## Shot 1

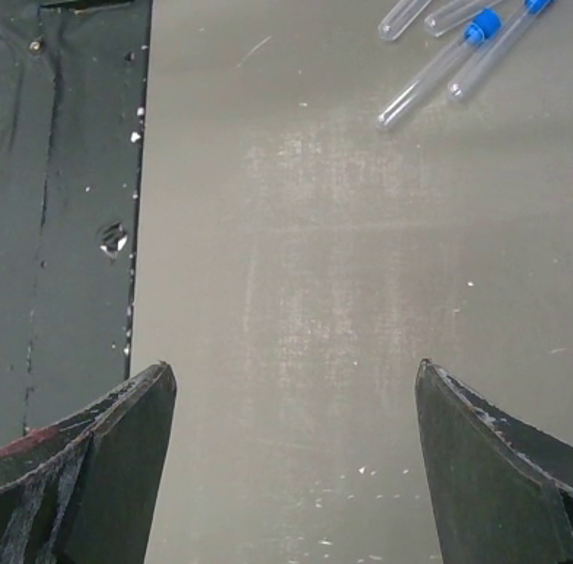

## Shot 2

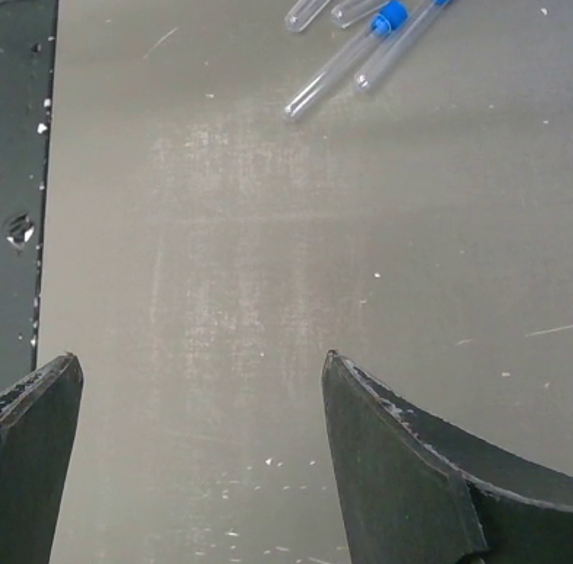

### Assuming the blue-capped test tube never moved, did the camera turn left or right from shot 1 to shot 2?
Right

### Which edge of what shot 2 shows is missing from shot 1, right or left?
Right

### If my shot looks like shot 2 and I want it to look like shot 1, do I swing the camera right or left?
Left

